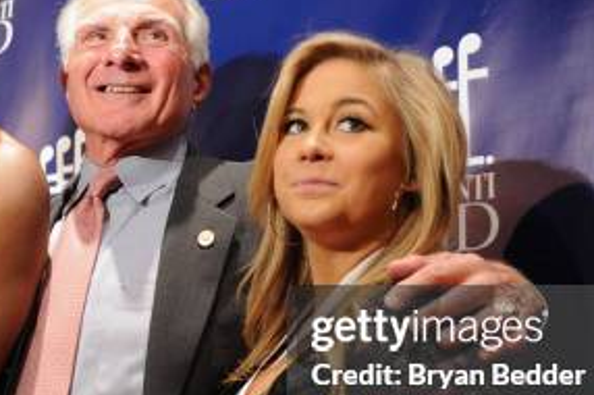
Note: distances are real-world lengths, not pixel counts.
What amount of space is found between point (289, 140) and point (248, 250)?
0.64ft

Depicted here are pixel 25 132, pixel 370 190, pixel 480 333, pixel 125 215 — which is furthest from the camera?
pixel 25 132

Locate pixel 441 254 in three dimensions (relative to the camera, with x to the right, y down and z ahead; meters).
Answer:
(0.16, 0.06, 1.24)

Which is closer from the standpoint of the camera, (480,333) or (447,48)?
(480,333)

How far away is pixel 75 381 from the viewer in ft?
5.01

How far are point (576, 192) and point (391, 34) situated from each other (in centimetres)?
45

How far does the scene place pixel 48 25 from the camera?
2.35 m

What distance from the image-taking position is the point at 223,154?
203 centimetres

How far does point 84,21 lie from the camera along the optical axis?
1.80 metres

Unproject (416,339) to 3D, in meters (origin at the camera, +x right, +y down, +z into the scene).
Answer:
(0.12, 0.15, 1.14)

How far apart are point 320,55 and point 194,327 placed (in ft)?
1.33

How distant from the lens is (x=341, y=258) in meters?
1.38

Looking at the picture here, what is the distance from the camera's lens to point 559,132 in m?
1.72

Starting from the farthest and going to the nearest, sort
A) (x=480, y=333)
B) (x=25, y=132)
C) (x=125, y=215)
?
1. (x=25, y=132)
2. (x=125, y=215)
3. (x=480, y=333)

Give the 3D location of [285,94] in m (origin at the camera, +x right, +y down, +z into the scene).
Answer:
(-0.02, -0.14, 1.47)

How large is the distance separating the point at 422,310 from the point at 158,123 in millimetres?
709

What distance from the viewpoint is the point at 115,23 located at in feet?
5.80

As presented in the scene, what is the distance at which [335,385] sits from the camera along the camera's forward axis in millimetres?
1147

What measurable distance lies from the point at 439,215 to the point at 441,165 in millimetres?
67

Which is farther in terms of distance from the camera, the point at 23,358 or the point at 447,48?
the point at 447,48

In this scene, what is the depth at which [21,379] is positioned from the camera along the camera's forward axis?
1558mm

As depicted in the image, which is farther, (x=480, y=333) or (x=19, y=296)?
(x=19, y=296)

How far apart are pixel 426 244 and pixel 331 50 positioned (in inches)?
12.5
